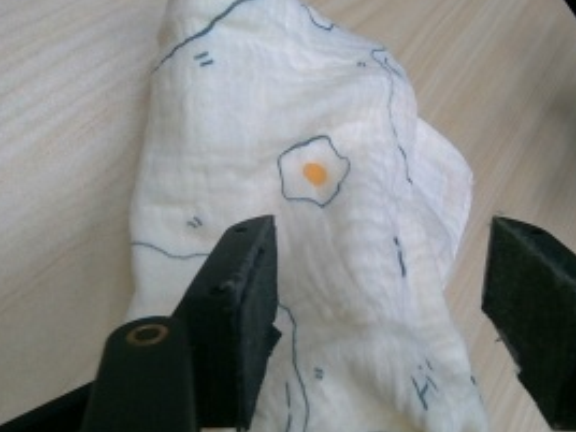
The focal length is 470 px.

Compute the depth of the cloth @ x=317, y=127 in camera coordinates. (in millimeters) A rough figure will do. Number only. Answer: 171
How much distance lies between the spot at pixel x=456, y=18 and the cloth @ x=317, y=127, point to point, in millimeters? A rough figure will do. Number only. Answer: 155
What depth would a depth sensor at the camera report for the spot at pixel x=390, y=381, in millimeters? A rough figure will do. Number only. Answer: 127
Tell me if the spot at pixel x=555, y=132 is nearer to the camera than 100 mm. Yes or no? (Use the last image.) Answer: no
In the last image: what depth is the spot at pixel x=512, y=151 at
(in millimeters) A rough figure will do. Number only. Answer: 260
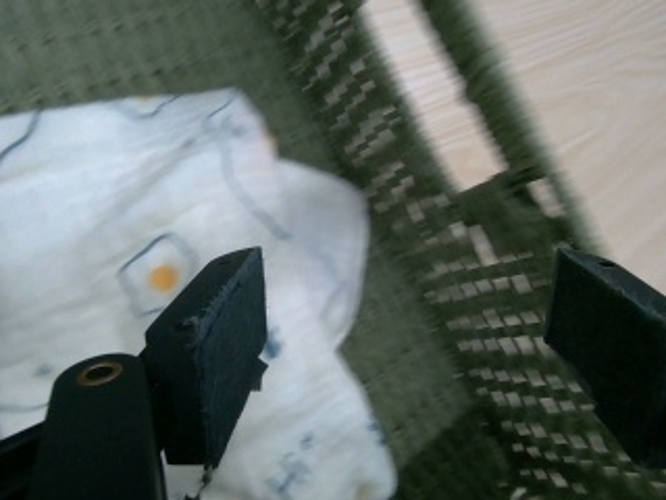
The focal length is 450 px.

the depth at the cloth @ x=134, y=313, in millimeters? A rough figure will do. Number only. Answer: 171
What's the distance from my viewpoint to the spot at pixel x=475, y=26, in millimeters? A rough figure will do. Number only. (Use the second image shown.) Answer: 134
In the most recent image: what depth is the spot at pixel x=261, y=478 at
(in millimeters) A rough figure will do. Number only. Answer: 146
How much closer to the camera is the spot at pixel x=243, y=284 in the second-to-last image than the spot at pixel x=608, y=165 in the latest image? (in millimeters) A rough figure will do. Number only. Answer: 245
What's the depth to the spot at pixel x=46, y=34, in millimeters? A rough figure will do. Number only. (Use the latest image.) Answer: 200
